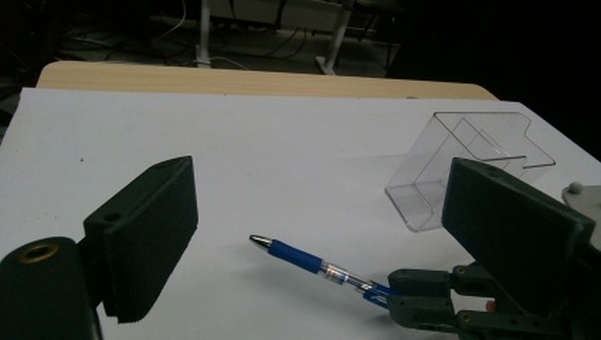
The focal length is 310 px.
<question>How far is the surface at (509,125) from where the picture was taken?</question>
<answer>319 millimetres</answer>
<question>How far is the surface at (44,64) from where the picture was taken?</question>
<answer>1188 millimetres</answer>
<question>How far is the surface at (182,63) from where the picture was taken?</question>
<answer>1570 millimetres</answer>
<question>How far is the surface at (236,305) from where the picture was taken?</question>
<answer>216 millimetres</answer>
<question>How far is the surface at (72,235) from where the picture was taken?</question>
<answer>221 millimetres</answer>
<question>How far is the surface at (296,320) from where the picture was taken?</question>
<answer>218 millimetres</answer>
